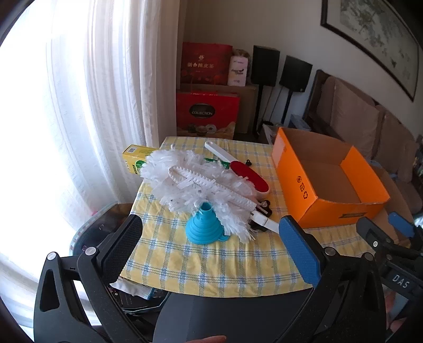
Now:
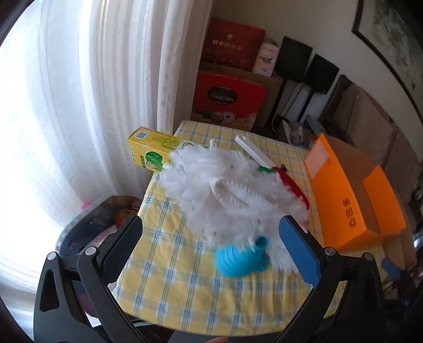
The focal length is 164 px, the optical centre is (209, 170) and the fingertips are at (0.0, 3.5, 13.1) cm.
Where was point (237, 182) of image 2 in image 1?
[184, 167]
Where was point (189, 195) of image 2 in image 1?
[155, 177]
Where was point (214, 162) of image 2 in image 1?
[170, 157]
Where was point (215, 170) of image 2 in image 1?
[171, 162]
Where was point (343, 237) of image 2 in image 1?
[301, 209]
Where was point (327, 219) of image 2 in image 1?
[289, 197]
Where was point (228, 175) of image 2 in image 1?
[181, 164]
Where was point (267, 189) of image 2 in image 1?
[209, 171]
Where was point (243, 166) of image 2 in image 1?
[191, 158]
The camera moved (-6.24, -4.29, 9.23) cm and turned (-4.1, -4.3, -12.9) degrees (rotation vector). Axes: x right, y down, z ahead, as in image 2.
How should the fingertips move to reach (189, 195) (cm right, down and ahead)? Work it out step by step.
Match in image 1: (155, 177)
Lens distortion: small
Corrected for the turn = (155, 177) rotated by (4.1, 4.3, 12.9) degrees = (169, 155)
Disparity in y = 155 - 195 = -40 px
Pixels from centre = 155 - 170 = -15 px
Depth = (focal length * move down - pixels from centre * move ahead) / disparity = (164 * (-4.29) - (-15) * 9.23) / (-40) = (-703.56 - (-138.45)) / (-40) = -565.11 / (-40) = 14.1 cm
Right of the camera = (x - centre x) * depth / focal length = (189 - 209) * 14.1 / 164 = -1.7 cm
Down from the camera = (y - centre y) * depth / focal length = (195 - 170) * 14.1 / 164 = 2.1 cm
Offset = (right, down, depth) - fingertips = (-1.7, 2.1, 14.1) - (0.0, 3.5, 13.1) = (-1.7, -1.4, 1.0) cm
Would closing now pinch that exact spot? maybe
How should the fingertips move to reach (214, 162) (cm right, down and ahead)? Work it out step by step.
Match in image 1: (170, 157)
Lens distortion: too large to triangulate
Depth by eye ~ 15.3 cm
Right of the camera = (x - centre x) * depth / focal length = (214 - 209) * 15.3 / 164 = 0.5 cm
Down from the camera = (y - centre y) * depth / focal length = (162 - 170) * 15.3 / 164 = -0.7 cm
Offset = (right, down, depth) - fingertips = (0.5, -0.7, 15.3) - (0.0, 3.5, 13.1) = (0.5, -4.2, 2.2) cm
Would closing now pinch that exact spot? no
